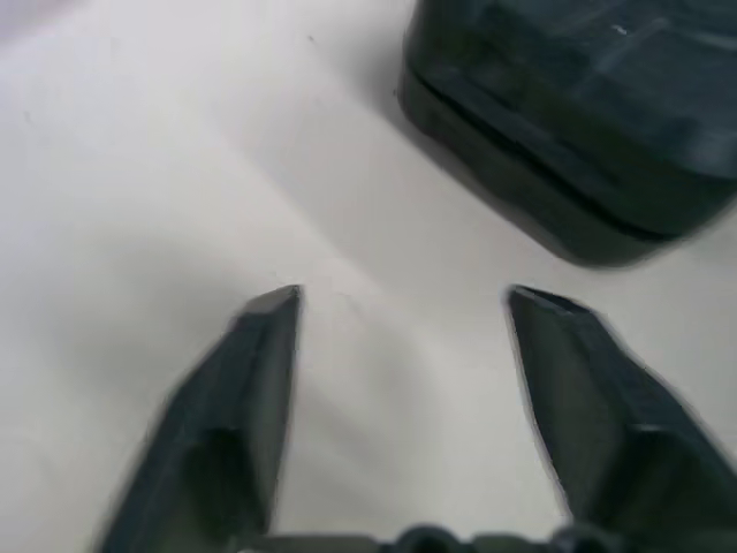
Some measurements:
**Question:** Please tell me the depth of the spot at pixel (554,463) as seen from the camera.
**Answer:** 7.9 cm

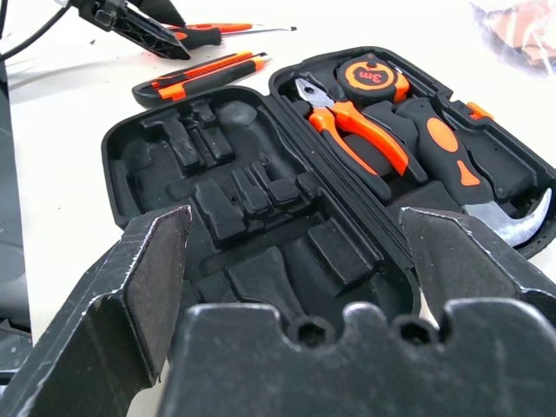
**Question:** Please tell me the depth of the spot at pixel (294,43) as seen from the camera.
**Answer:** 38.0 cm

